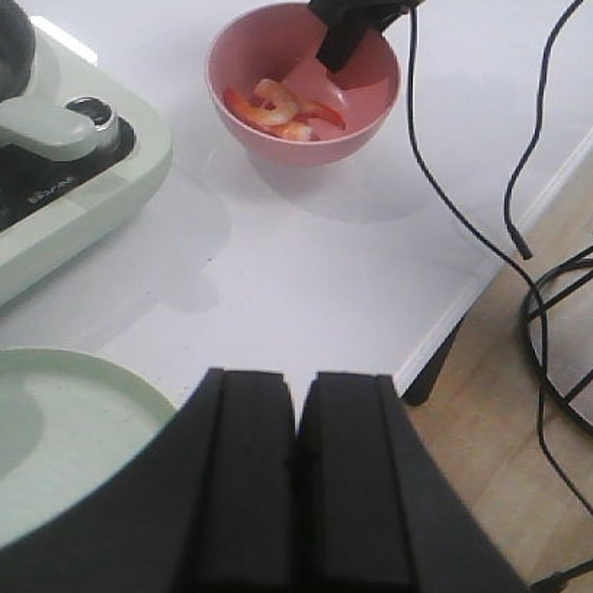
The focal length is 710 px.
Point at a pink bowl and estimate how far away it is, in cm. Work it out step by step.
Location: (272, 42)
Edges: (210, 51), (383, 120)
Apparent size = sqrt((383 - 210)^2 + (120 - 51)^2) = 186 px
True size ≈ 13.5 cm
Distance from the camera = focal length * true size / apparent size = 710 * 13.5 / 186 = 51.5 cm
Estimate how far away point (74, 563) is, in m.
0.07
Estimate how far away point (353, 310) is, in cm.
44.9
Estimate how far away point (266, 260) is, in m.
0.46
